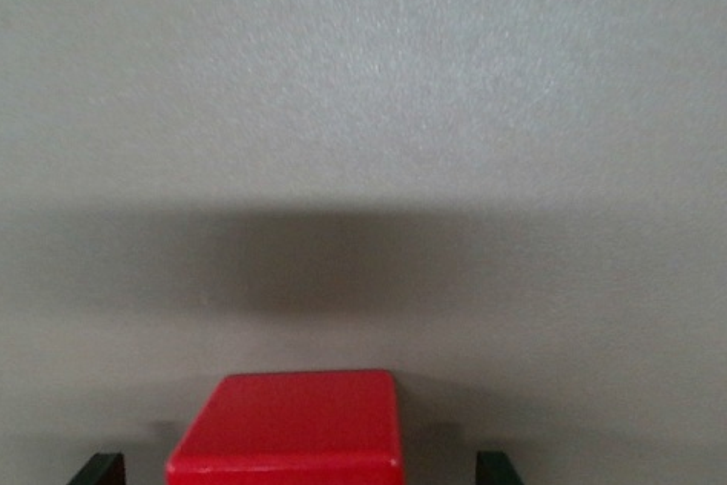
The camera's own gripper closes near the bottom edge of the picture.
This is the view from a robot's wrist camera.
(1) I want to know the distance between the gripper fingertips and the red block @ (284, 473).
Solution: Distance is 0.051 m.
